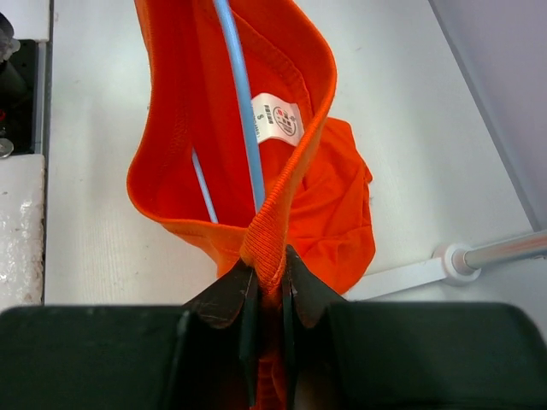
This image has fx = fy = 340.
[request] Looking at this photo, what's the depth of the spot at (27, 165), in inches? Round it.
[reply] 18 in from the camera.
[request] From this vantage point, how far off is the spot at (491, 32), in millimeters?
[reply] Approximately 583 mm.
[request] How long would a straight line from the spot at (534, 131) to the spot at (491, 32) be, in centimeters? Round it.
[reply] The distance is about 19 cm.
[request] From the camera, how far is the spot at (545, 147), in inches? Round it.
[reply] It's about 20 in away.
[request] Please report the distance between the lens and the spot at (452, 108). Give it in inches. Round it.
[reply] Somewhere near 23 in.
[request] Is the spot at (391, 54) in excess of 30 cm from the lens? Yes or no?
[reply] yes
